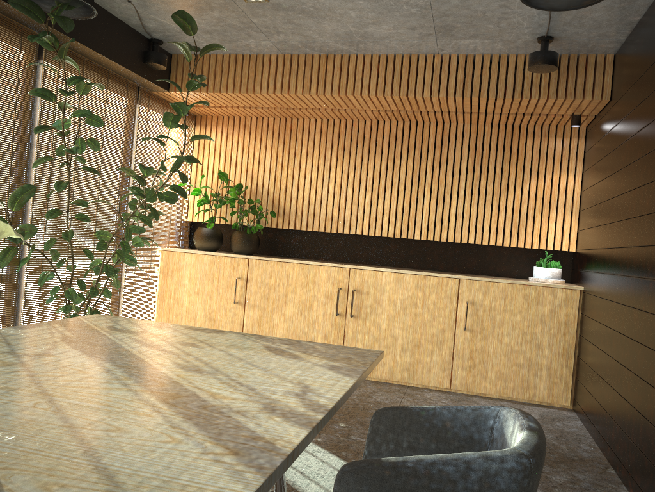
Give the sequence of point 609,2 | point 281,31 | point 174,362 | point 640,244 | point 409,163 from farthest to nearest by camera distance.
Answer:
point 409,163 > point 281,31 > point 609,2 > point 640,244 > point 174,362

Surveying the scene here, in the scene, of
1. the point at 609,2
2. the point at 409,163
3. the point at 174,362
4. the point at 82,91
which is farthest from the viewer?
the point at 409,163

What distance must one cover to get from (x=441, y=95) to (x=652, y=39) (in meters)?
1.98

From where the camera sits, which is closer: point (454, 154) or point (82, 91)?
point (82, 91)

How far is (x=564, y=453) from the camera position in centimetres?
447

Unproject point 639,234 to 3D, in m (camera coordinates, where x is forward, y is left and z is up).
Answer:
(4.05, -2.23, 0.08)

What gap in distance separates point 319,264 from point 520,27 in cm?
319

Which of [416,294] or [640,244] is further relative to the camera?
[416,294]

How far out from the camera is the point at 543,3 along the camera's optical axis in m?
3.42

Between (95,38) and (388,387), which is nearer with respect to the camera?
(95,38)

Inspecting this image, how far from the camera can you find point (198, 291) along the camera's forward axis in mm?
6911

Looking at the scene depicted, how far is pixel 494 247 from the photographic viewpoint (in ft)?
22.5

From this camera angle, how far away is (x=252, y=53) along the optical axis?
6.21 metres

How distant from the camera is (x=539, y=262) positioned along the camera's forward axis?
252 inches

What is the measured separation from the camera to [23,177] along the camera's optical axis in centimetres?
483

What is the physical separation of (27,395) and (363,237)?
5.67 meters

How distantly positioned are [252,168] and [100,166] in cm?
212

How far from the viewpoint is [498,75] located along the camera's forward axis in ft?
19.2

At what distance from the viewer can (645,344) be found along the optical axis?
3718 millimetres

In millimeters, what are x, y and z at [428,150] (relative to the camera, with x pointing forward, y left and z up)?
(7068, -1255, 1192)

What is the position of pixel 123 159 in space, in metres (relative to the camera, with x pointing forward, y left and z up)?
(6.31, 2.27, 0.96)

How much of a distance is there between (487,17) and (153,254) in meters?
4.54

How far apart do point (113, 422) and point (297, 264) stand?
16.5 feet
